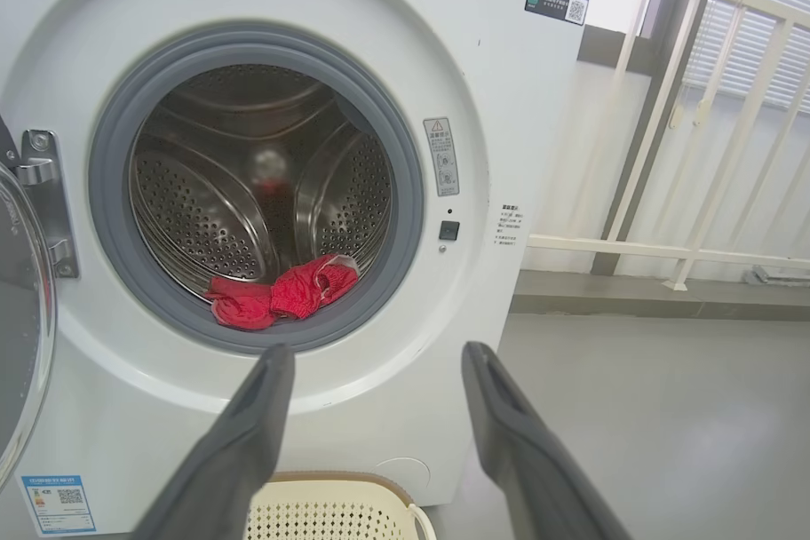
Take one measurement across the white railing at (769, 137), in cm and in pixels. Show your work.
Real span ≈ 89.1 cm
Edges: (732, 264), (806, 13)
Span in pixels = √((806 - 732)² + (264 - 13)²) = 262 px
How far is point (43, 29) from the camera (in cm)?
32.8
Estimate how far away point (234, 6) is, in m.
0.361
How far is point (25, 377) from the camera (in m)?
0.284
